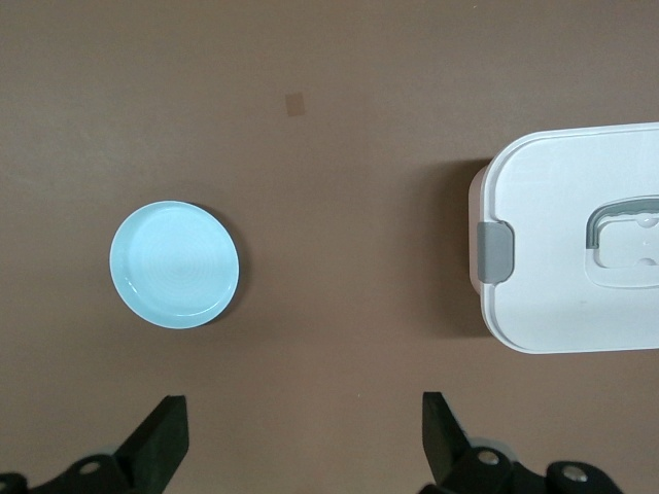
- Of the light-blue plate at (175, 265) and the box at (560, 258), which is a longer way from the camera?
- the light-blue plate
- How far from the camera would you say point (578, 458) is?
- roughly 24.1 in
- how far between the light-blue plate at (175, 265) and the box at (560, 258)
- roughly 19.5 in
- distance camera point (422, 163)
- roughly 21.6 in
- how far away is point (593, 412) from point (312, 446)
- roughly 17.0 in
